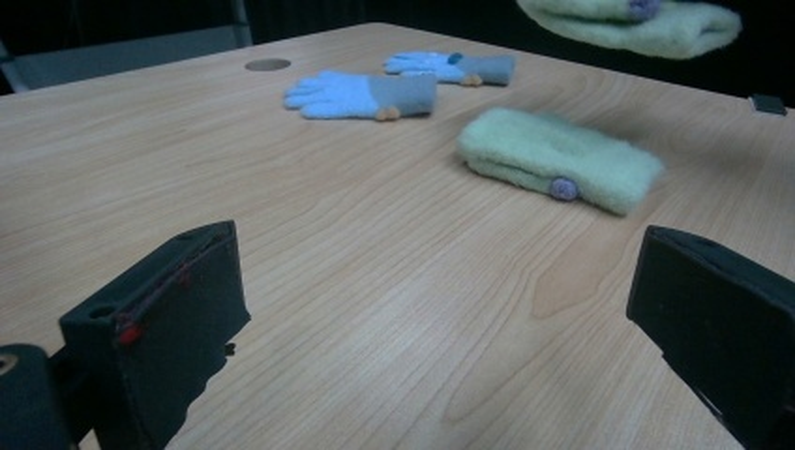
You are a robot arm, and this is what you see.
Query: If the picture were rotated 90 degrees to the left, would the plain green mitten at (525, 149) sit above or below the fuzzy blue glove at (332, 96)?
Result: Above
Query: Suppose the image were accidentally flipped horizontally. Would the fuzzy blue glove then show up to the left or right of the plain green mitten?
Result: Right
